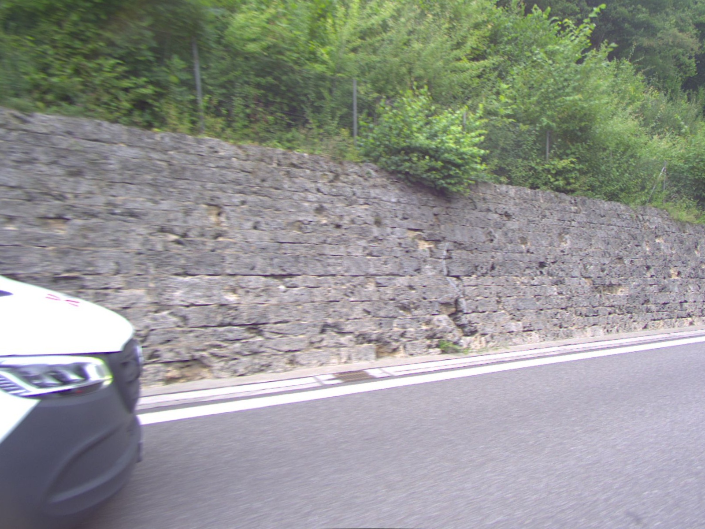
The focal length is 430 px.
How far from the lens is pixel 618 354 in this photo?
728 centimetres

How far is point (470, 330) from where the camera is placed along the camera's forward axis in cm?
761

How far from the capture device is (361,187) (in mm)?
7210

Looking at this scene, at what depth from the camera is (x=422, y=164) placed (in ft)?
24.8

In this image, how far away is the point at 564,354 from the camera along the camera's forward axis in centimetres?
719

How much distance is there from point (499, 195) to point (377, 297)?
3733 millimetres

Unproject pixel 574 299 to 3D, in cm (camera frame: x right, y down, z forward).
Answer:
(479, 74, 912)

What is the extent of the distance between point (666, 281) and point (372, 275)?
9030 mm

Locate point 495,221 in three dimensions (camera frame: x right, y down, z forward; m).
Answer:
(2.84, -0.82, 8.54)

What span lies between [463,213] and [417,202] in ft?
3.46

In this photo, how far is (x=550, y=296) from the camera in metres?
8.82

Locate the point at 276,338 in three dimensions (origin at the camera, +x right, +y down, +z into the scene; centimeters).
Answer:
(-102, 97, 596)

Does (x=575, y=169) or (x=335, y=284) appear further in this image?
(x=575, y=169)

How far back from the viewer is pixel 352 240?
685 cm

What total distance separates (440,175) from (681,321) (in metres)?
8.27

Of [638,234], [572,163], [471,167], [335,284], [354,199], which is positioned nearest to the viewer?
[335,284]

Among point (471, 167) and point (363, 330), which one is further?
point (471, 167)

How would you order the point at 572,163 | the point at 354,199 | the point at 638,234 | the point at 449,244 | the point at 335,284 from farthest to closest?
the point at 638,234 > the point at 572,163 > the point at 449,244 > the point at 354,199 > the point at 335,284

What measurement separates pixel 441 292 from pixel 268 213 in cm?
323

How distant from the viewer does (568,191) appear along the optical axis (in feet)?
33.1

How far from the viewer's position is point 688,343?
837cm

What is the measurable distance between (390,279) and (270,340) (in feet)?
7.15

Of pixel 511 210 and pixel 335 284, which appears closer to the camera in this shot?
pixel 335 284
